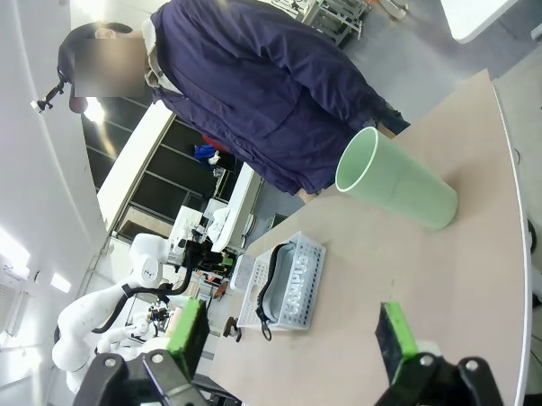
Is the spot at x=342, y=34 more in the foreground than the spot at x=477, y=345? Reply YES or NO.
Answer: NO
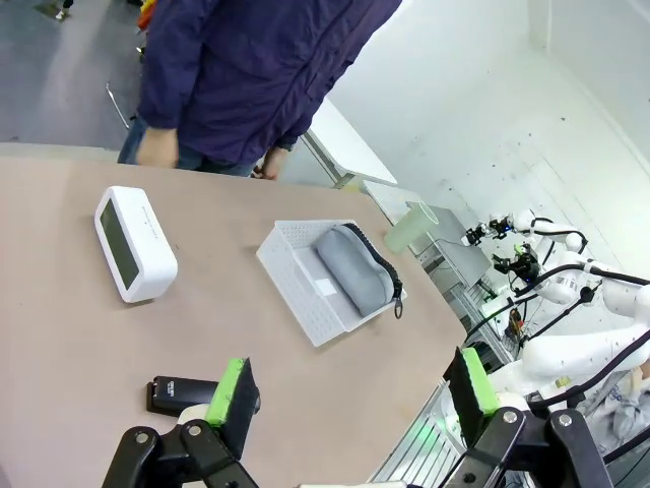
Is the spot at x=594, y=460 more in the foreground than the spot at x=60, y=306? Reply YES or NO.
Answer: YES
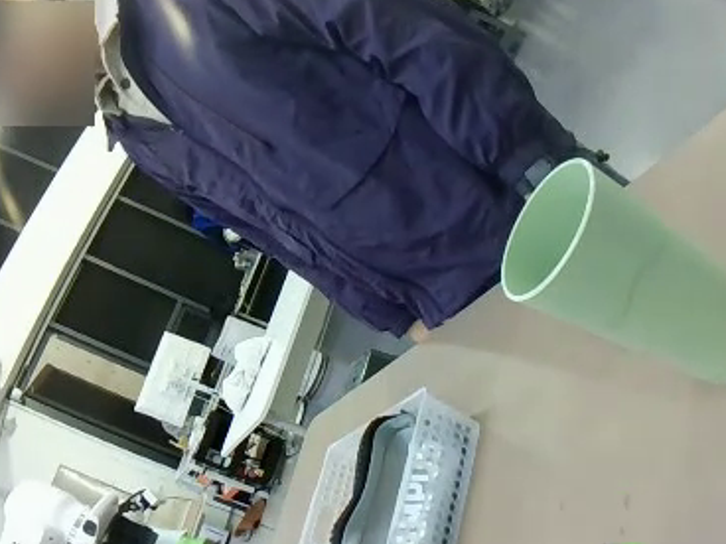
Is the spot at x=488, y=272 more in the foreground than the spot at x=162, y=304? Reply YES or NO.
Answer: YES
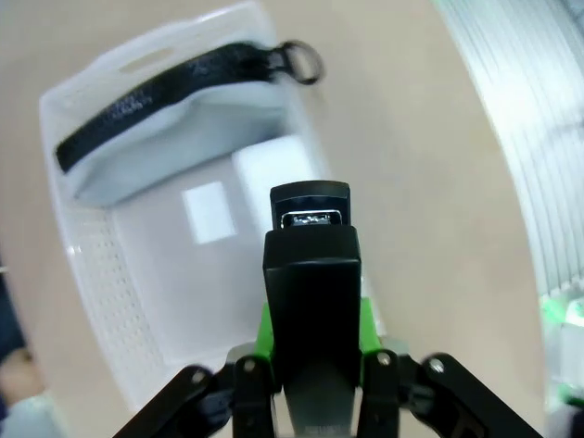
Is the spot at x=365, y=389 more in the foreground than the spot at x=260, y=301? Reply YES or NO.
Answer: YES
